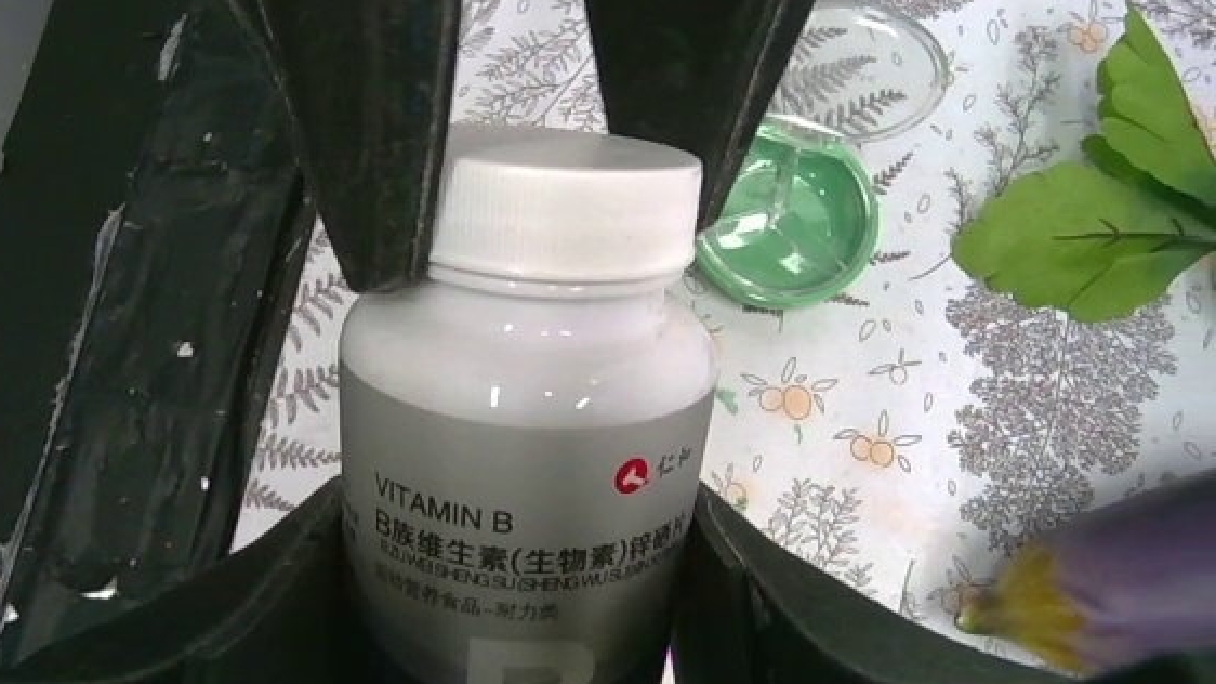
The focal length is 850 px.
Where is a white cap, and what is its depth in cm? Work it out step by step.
Position in the image: (565, 213)
Edges: (440, 201), (698, 211)
Size in the image = √((698 - 440)² + (211 - 201)²) = 258 px
True size ≈ 3.0 cm
Depth = focal length · true size / size in the image = 850 · 3.0 / 258 = 9.9 cm
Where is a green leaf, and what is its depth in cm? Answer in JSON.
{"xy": [1108, 180], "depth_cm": 31.9}
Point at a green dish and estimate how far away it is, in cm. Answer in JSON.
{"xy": [788, 224], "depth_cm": 33.1}
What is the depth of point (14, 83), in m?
0.347
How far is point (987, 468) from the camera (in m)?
0.317
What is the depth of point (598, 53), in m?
0.123
